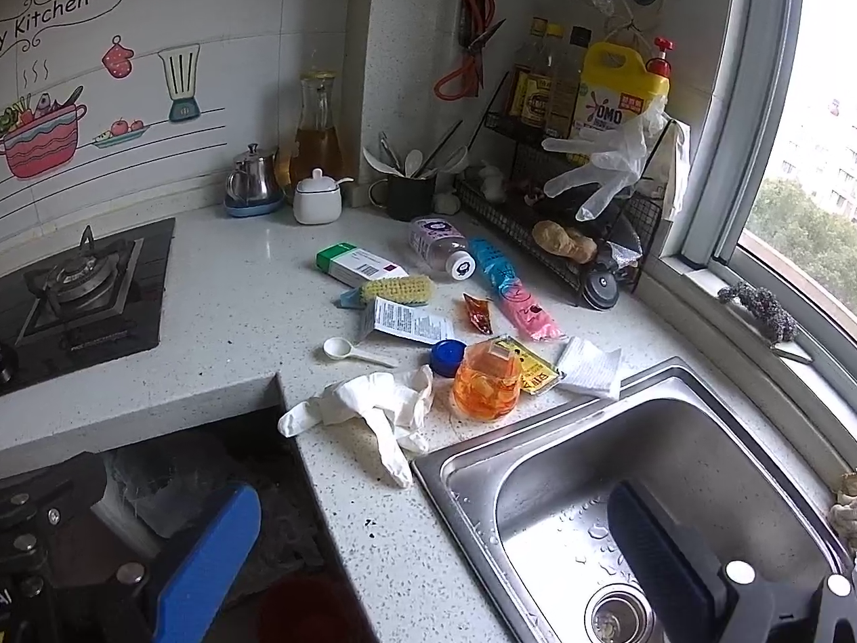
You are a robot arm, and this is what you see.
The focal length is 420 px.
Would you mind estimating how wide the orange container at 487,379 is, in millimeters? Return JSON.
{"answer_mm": 62}
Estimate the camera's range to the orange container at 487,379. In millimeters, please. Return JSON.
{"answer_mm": 372}
